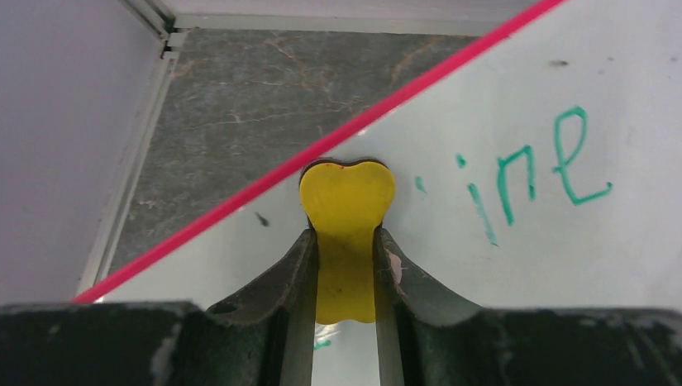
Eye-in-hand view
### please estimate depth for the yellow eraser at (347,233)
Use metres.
0.140 metres

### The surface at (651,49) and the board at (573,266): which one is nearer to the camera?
the surface at (651,49)

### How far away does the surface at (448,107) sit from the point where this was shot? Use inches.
6.0 inches

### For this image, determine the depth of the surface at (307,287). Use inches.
3.8 inches

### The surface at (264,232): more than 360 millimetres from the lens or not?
no

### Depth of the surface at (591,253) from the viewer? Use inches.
7.2 inches

